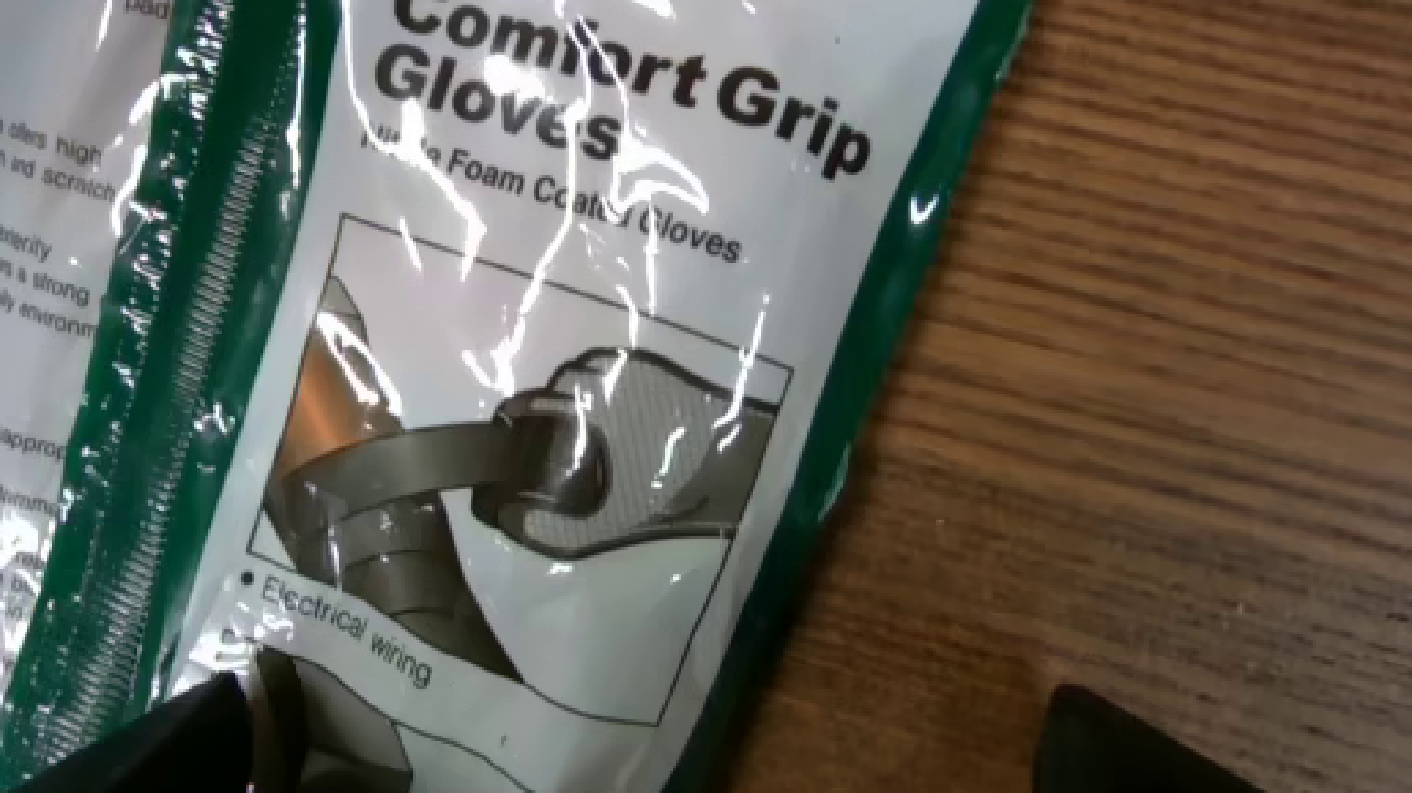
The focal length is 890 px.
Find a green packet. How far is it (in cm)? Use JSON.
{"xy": [556, 154], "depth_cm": 8.7}
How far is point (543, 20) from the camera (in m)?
0.087
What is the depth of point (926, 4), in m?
0.082
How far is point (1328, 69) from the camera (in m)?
0.090
